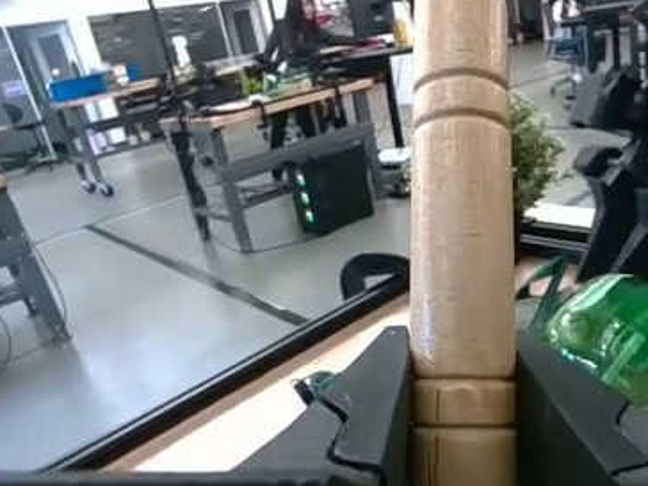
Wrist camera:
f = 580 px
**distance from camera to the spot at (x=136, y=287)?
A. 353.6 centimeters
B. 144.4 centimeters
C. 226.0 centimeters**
A

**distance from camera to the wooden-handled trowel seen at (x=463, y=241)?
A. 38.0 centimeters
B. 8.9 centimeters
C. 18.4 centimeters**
B

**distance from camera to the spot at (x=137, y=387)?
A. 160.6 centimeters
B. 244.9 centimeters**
B

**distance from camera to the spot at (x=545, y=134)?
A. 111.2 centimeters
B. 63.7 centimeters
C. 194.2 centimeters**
B

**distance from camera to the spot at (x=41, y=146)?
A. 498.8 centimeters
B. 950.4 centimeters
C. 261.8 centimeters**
A

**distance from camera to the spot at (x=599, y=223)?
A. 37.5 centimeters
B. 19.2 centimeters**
A

